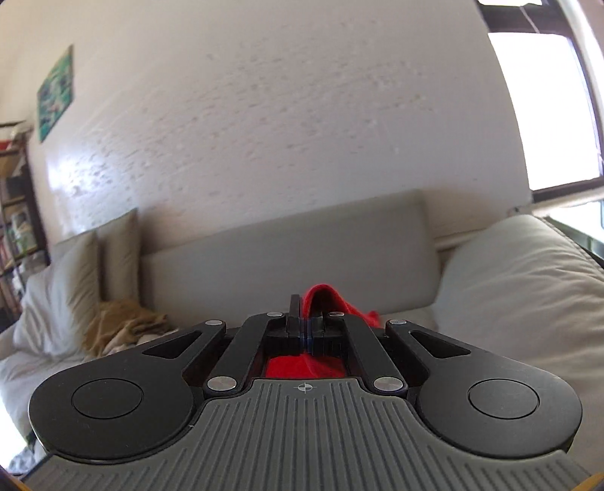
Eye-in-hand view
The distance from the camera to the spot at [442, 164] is 66 centimeters.
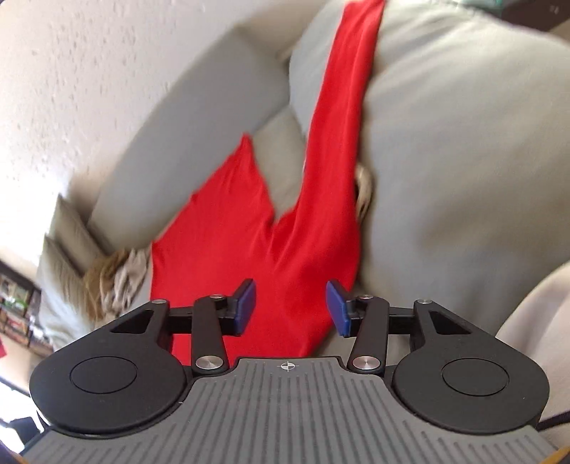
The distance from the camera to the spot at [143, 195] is 73 centimeters.
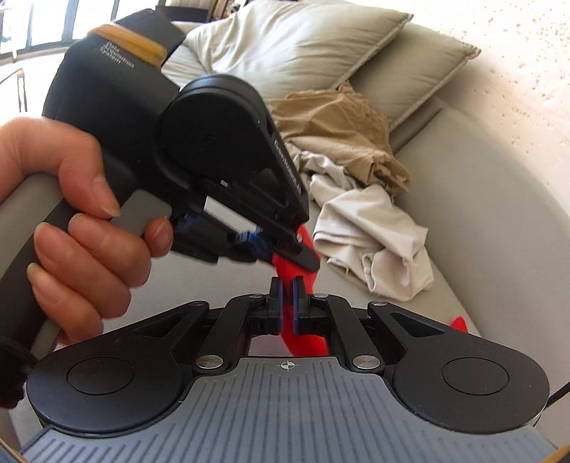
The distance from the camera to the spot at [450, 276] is 42 centimeters.
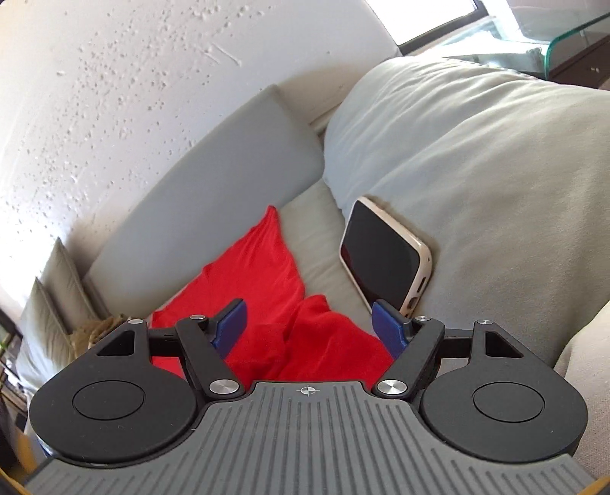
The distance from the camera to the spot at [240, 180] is 61 centimeters.
